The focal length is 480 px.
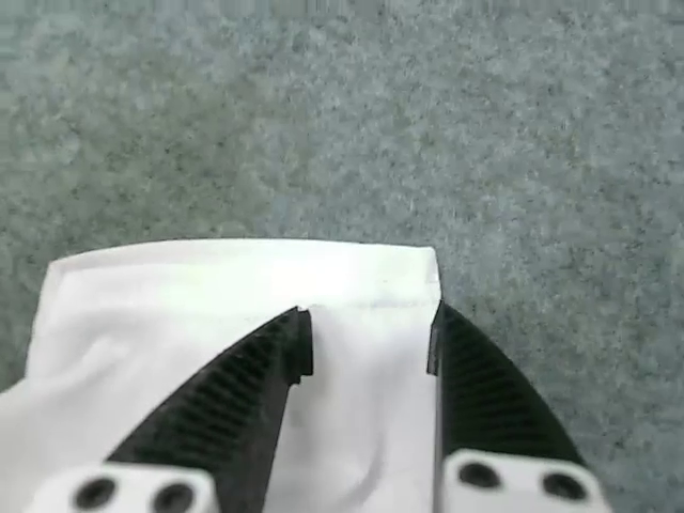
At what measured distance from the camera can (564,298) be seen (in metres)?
0.145

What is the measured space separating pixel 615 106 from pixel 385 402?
118mm

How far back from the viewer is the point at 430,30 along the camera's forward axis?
0.520 feet

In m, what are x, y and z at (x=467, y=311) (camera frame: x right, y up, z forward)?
(0.039, -0.018, 0.143)

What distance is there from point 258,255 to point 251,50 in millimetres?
67

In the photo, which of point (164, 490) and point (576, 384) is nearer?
point (164, 490)

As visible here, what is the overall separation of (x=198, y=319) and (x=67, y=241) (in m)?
0.047

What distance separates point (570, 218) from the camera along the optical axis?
14.9 cm

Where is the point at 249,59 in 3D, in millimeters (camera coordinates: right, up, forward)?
(-27, 60, 155)

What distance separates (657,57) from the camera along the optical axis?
0.522ft

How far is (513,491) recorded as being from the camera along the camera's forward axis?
72mm

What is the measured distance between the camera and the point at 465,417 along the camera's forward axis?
89 millimetres

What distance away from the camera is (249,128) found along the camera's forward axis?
15.1 centimetres

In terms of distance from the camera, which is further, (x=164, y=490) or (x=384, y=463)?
(x=384, y=463)

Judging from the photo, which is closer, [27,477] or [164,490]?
[164,490]

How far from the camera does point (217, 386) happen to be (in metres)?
0.100

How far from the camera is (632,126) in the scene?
0.155 m

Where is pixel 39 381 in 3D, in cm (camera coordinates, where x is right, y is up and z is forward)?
(-7.9, -3.5, 12.9)

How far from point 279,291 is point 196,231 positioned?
3.2cm

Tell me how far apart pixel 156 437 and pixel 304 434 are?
0.051m

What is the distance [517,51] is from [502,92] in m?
0.015
